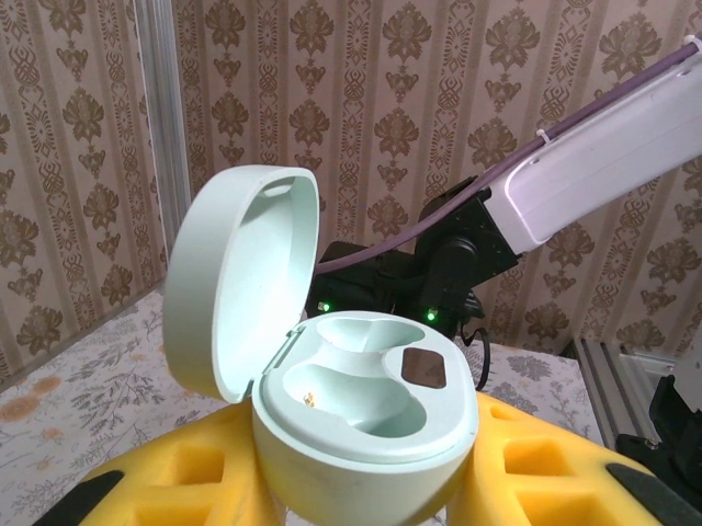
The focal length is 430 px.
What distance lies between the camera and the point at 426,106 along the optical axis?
24.47 inches

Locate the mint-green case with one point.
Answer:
(362,422)

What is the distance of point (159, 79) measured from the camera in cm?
69.3

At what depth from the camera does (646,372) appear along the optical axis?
625mm

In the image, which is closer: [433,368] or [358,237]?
[433,368]

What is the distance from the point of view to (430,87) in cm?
61.0

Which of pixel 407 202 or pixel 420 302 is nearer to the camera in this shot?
pixel 420 302

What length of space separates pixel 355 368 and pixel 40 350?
2.249 ft

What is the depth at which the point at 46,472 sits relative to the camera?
0.418 metres

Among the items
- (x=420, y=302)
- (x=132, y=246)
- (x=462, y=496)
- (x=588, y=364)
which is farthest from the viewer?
(x=132, y=246)

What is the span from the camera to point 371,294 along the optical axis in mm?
346

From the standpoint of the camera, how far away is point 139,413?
0.494 m

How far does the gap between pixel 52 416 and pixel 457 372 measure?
561 mm

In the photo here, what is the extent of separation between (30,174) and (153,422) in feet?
1.154

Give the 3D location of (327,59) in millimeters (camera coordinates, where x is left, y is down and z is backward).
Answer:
(41, -304, -633)

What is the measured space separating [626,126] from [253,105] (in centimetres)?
57.0

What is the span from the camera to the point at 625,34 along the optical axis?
0.525m

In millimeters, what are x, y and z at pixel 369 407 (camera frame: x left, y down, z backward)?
(-3, 27, -79)
